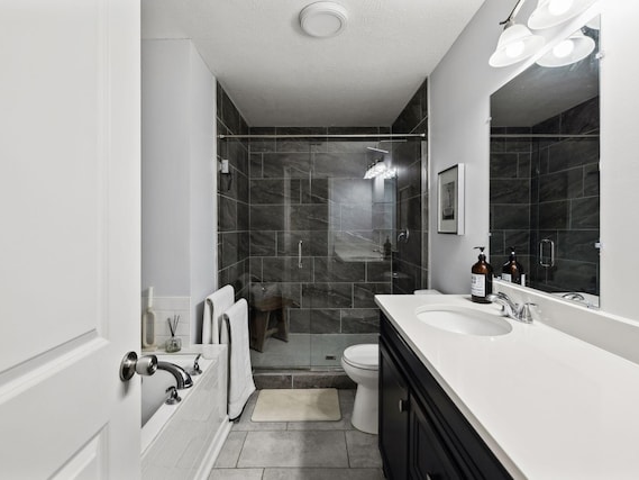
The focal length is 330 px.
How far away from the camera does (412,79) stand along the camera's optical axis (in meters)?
2.42

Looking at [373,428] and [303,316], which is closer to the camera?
[373,428]

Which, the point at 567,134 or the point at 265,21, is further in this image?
the point at 265,21

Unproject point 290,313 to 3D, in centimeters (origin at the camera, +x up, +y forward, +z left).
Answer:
(-69, 312, 28)

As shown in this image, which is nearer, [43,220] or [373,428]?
[43,220]

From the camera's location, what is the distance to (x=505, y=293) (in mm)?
1482

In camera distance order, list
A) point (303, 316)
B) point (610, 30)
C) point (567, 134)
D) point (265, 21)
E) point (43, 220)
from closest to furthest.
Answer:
1. point (43, 220)
2. point (610, 30)
3. point (567, 134)
4. point (265, 21)
5. point (303, 316)

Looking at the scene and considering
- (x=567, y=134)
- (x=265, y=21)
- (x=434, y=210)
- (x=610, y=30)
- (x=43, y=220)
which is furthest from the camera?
(x=434, y=210)

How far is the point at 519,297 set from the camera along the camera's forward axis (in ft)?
4.55

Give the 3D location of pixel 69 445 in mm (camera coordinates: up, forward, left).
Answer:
(-360, 577, 439)

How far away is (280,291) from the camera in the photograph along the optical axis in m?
3.18

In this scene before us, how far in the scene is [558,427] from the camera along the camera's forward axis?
577 millimetres

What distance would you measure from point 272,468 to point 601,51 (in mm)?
2234

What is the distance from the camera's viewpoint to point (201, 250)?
7.23 feet

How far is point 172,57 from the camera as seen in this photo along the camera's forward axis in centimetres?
200

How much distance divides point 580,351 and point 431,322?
0.58 metres

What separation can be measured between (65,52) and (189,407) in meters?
1.47

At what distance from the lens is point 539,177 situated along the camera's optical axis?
129 cm

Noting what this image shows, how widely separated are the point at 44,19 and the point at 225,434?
2.15 m

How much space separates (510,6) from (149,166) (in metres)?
2.06

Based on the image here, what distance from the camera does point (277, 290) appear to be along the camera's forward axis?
3180 mm

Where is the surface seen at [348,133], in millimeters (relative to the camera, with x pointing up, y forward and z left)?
(1158, 3586, -316)

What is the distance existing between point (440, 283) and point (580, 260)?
3.76ft
